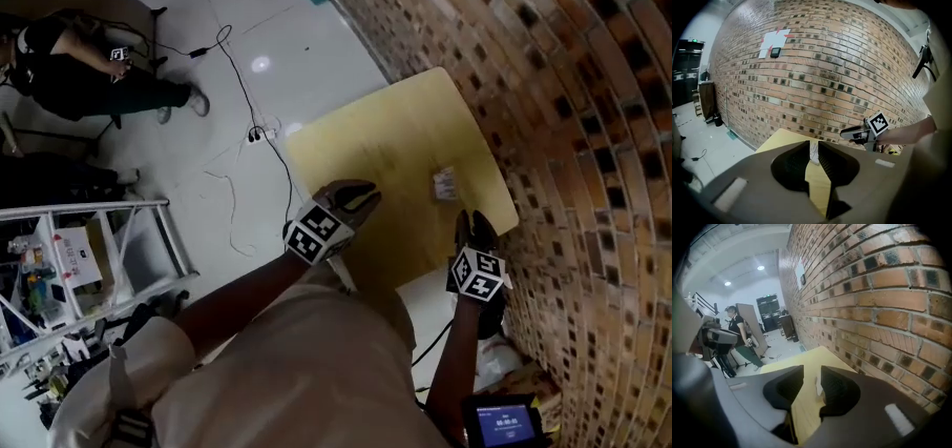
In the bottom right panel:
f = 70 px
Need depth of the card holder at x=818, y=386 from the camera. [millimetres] roughly 257 mm
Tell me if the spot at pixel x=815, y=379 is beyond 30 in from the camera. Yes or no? no
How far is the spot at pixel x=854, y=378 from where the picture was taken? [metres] roughly 0.057 m
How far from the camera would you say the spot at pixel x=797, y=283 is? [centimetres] roughly 77.2 cm
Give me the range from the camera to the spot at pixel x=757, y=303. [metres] roughly 3.839 m
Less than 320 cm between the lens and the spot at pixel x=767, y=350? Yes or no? yes
